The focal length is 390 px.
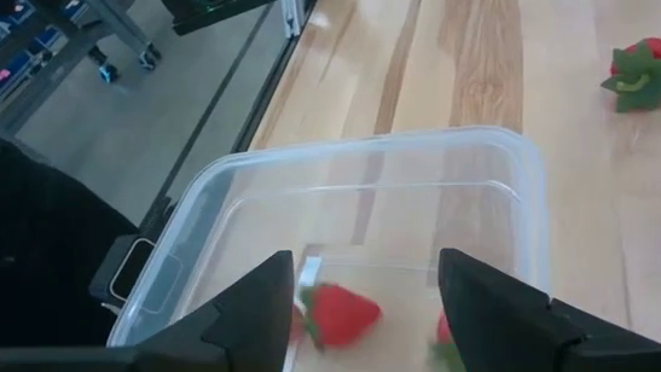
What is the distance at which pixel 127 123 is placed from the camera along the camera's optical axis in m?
2.793

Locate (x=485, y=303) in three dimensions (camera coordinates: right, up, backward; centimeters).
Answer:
(3.2, -2.4, -8.0)

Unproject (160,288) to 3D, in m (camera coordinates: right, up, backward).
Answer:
(-0.084, -0.050, -0.191)

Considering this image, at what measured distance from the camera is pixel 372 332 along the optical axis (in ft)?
0.686

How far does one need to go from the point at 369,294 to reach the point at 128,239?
17.1cm

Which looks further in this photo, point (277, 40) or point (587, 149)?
point (277, 40)

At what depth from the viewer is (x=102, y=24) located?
3128 millimetres

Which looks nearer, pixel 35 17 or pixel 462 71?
pixel 462 71

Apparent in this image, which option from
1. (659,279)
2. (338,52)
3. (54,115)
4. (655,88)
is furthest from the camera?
(54,115)

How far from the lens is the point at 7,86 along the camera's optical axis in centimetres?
313.7

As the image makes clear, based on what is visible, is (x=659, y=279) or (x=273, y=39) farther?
(x=273, y=39)

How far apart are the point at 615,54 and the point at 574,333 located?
211 millimetres

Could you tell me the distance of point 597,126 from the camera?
222mm

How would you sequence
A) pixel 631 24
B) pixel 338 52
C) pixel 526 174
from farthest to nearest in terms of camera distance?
pixel 338 52 > pixel 631 24 > pixel 526 174

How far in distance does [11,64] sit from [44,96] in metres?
0.468

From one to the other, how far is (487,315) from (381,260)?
155 millimetres

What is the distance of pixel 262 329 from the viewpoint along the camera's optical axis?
0.074 m

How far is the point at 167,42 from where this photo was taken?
3405 millimetres

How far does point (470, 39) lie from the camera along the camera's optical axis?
317 mm

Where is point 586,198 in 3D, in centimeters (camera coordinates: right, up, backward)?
(13.2, -0.7, -20.1)

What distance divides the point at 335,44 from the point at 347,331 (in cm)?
30.0

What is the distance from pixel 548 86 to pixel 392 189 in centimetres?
12.0

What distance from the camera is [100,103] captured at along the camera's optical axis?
3.281m
